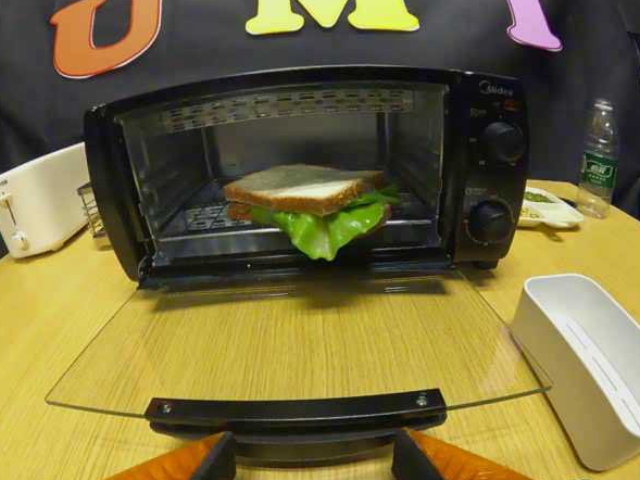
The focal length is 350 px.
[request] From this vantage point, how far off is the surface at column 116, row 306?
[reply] 273 millimeters
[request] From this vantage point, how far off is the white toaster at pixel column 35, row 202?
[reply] 358 millimeters
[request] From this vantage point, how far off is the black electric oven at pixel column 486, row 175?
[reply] 226 millimeters
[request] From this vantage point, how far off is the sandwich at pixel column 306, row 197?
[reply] 243 millimeters
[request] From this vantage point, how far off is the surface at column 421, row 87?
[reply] 213 millimeters
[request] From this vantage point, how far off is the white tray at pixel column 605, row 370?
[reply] 152 millimeters
